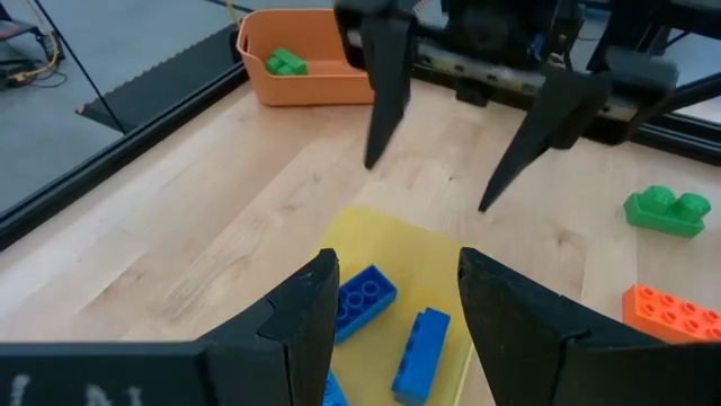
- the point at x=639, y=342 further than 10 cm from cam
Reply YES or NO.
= NO
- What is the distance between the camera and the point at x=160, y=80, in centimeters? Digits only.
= 212.0
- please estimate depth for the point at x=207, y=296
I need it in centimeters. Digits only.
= 31.0
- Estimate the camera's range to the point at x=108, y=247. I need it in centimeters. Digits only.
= 33.7
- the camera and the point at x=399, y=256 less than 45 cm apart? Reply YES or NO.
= YES
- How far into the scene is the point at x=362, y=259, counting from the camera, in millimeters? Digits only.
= 332
